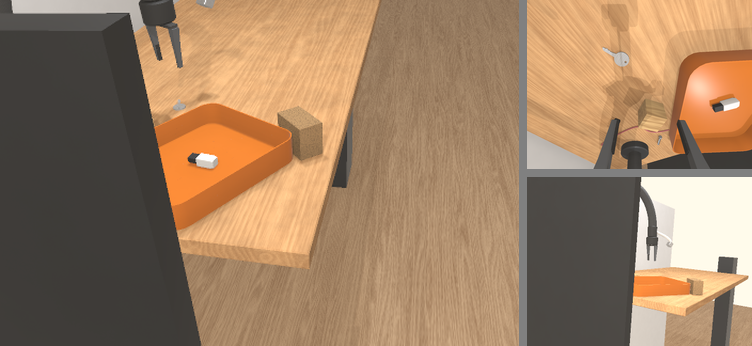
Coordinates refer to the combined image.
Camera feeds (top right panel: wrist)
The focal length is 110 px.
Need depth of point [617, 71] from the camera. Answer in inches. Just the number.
8.5
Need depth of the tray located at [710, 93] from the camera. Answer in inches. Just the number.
9.8
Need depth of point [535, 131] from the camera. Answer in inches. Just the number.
12.5
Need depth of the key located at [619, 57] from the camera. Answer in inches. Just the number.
7.8
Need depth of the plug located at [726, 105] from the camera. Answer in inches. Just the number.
9.7
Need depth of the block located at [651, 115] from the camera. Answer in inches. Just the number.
8.7
